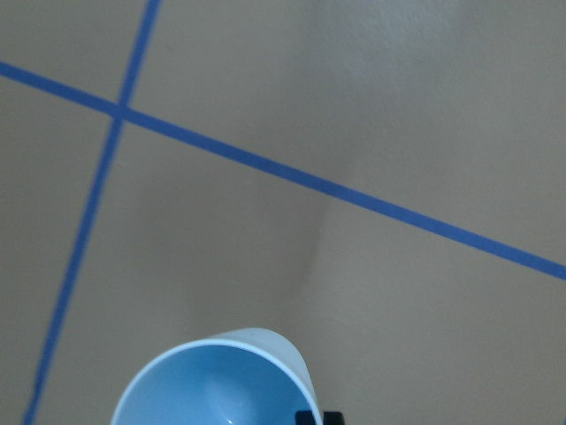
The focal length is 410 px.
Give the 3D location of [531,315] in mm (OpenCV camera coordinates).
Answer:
(191, 81, 314)

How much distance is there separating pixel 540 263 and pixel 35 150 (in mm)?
403

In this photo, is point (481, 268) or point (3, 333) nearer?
point (481, 268)

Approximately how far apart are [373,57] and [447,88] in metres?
0.06

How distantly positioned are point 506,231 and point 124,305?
0.30 meters

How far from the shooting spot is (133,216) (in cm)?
32.3

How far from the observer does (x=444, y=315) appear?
31.7cm

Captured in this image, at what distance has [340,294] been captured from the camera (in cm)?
32.0

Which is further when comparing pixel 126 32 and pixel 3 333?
pixel 3 333

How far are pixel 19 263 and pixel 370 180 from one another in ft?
0.95

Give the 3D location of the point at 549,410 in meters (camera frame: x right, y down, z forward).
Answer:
(0.210, 0.157, 0.319)

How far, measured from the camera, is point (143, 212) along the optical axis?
0.32 m

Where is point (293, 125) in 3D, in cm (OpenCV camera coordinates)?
(0.8, -6.6, 31.3)

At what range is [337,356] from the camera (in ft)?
1.06

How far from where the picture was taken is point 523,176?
30.7 cm

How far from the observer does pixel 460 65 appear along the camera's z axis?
0.994 feet

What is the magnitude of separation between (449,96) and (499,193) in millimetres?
83

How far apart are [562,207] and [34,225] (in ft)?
1.35

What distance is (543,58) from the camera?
300 millimetres

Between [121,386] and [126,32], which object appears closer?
[126,32]

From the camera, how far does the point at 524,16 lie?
0.978 ft
